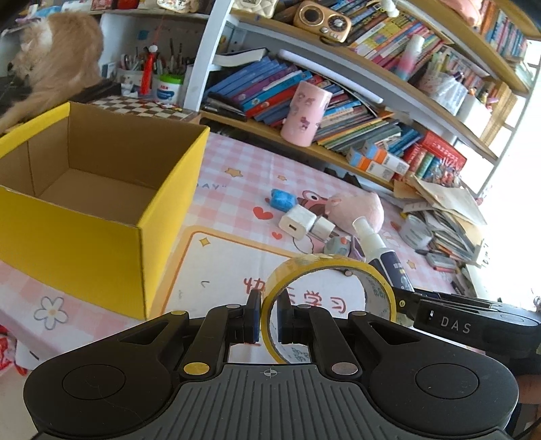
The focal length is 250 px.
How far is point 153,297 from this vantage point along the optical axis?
220mm

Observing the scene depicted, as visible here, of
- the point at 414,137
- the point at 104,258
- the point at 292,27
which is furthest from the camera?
the point at 414,137

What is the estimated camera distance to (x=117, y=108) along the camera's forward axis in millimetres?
442

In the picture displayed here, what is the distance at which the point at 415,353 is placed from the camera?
6.0cm

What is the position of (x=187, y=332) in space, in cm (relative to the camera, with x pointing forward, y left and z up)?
(8.4, 3.1, -3.6)

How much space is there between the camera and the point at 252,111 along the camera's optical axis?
25.35 inches

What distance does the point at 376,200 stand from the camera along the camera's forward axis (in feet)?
1.382

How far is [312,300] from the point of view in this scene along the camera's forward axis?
11.89 inches

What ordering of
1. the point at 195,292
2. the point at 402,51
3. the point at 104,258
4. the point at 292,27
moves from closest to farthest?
the point at 104,258 → the point at 195,292 → the point at 292,27 → the point at 402,51

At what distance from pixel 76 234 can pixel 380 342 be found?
18.1cm

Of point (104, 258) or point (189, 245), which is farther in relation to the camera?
point (189, 245)

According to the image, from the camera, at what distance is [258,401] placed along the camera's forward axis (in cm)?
4.8

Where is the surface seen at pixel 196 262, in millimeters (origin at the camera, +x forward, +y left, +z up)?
(282, 87, -34)

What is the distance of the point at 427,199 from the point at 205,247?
1.786ft

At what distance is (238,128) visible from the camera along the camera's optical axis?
65.1cm

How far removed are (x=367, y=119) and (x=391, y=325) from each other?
70.4 cm

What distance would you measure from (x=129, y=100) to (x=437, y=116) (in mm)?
893

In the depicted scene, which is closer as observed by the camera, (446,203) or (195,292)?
(195,292)

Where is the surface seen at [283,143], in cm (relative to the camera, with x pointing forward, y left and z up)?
(63.3, -3.0, 23.5)

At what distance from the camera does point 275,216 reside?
41.1 centimetres

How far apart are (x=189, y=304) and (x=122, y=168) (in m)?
0.234

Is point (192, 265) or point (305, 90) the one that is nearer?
point (192, 265)

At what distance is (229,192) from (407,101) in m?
0.676
